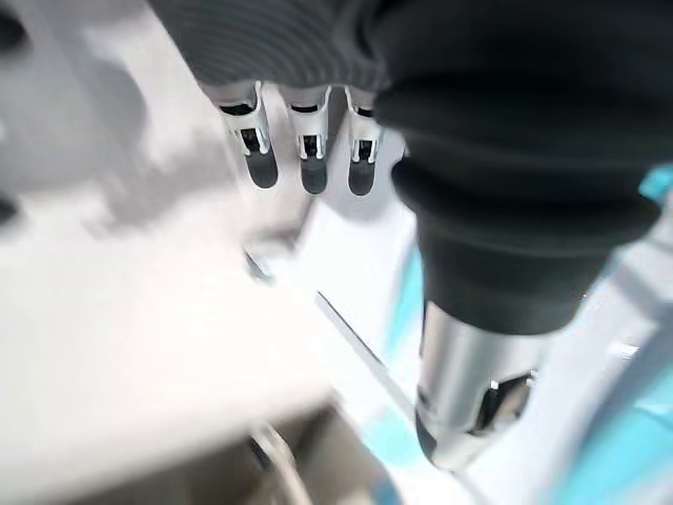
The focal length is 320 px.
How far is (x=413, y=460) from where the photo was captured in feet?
1.530

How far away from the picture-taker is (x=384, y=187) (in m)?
0.440
